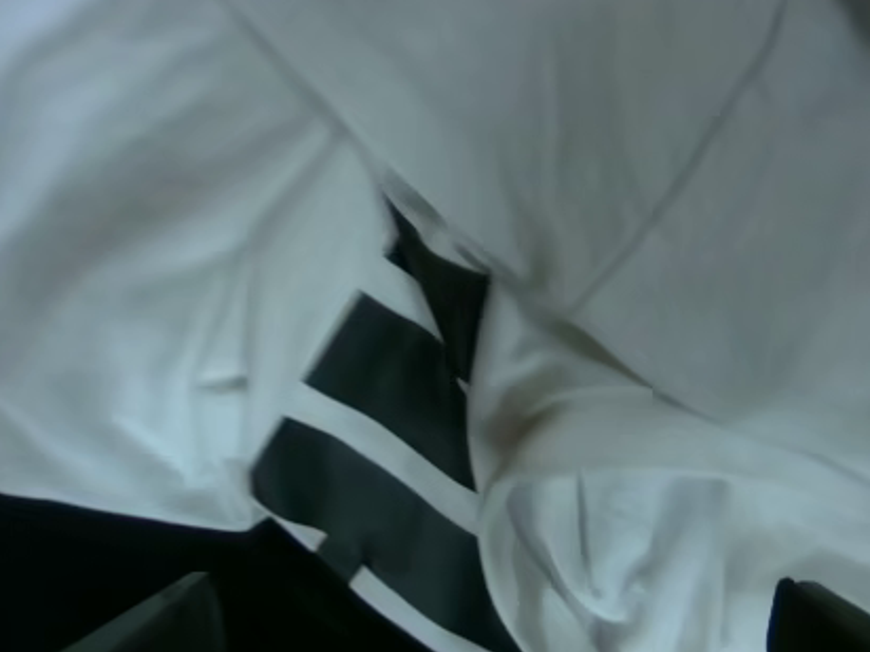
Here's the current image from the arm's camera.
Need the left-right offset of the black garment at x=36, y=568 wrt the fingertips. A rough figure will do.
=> 0.11 m left
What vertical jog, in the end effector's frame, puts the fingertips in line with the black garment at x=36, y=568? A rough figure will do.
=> 0.04 m down
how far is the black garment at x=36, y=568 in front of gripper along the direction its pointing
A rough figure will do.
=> 0.05 m
